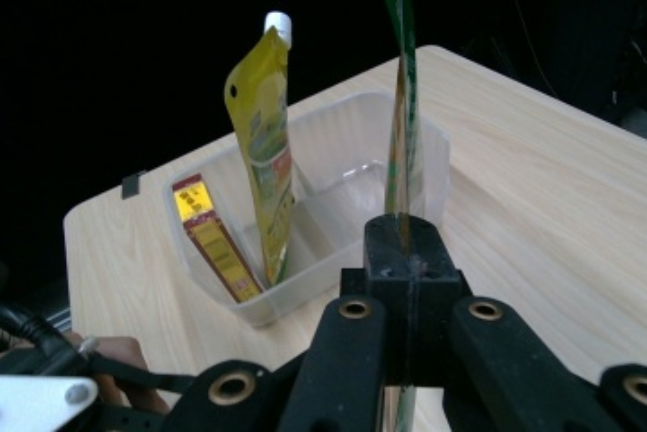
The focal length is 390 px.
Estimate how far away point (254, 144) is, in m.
0.243
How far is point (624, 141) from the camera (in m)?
0.428
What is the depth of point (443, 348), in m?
0.078
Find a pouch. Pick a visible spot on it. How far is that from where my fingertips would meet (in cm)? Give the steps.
Where the fingertips would meet: at (388, 239), depth: about 11.2 cm
Pouch: at (266, 152), depth: about 27.2 cm
Ahead = object depth - fingertip depth = 27.2 - 11.2 = 16.0 cm
Right of the fingertips: about -7.2 cm
Down from the fingertips: about -5.1 cm
Total distance = sqrt(ahead^2 + right^2 + down^2) = sqrt(16.0^2 + (-7.2)^2 + (-5.1)^2) = 18.3 cm
